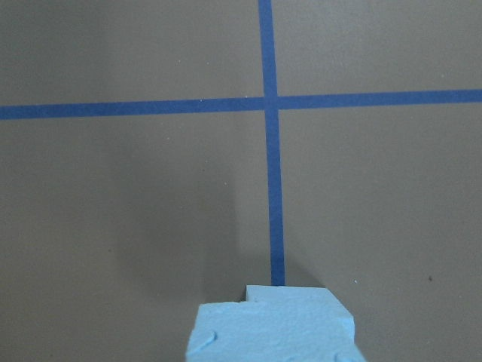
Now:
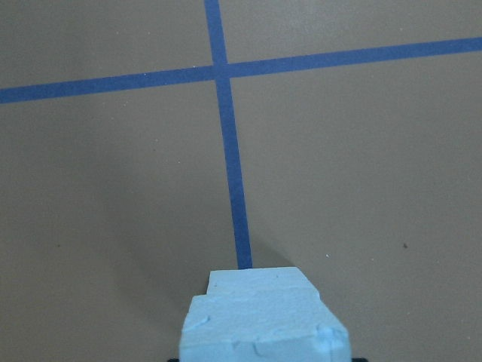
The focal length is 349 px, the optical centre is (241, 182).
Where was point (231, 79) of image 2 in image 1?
[280, 111]
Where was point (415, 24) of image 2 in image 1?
[456, 71]
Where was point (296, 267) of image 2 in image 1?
[326, 289]
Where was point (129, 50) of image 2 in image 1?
[188, 77]
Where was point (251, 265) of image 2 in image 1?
[284, 283]
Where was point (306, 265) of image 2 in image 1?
[335, 288]
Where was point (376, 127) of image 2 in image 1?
[411, 165]
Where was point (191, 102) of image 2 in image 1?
[241, 129]
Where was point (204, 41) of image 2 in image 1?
[257, 74]
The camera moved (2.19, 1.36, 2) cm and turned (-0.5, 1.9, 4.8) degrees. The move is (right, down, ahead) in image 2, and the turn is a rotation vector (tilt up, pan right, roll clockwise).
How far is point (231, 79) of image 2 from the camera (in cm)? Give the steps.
In image 1: (280, 111)
Lens distortion: small
With the camera's turn undone = (280, 111) rotated by (0.5, -1.9, -4.8) degrees = (262, 106)
Disparity in x = 262 - 231 = 31 px
Pixels from centre = 262 - 241 = 21 px
Depth = (focal length × move right - pixels from centre × move ahead) / disparity = (349 × 2.19 - 21 × 2) / 31 = (764.31 - 42) / 31 = 722.31 / 31 = 23.3 cm
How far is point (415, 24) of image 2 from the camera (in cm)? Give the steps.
In image 1: (456, 71)
Lens distortion: small
With the camera's turn undone = (456, 71) rotated by (0.5, -1.9, -4.8) degrees = (431, 53)
Disparity in y = 53 - 24 = 29 px
Pixels from centre = 53 - 182 = -129 px
Depth = (focal length × move down - pixels from centre × move ahead) / disparity = (349 × 1.36 - (-129) × 2) / 29 = (474.64 - (-258)) / 29 = 732.64 / 29 = 25.3 cm
